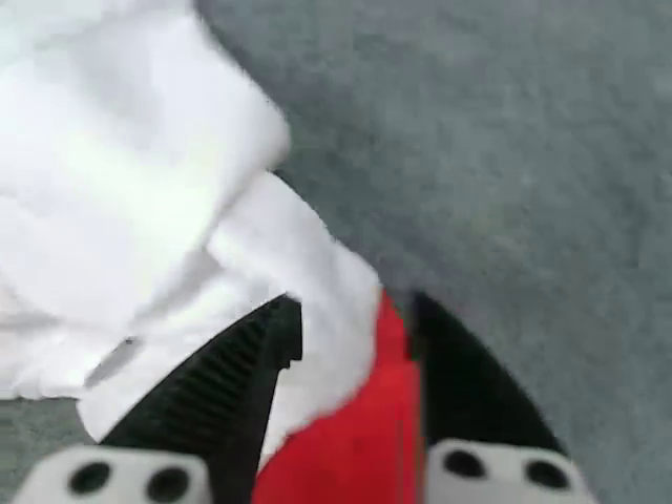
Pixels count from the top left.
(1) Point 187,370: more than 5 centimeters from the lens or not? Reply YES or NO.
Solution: YES
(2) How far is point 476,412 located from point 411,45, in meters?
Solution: 0.156 meters
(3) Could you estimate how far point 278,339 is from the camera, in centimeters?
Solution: 11.7 centimeters
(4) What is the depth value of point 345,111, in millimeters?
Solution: 200 millimeters
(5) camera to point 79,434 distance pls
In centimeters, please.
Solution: 22.5 centimeters
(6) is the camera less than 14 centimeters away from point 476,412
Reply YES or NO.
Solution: YES
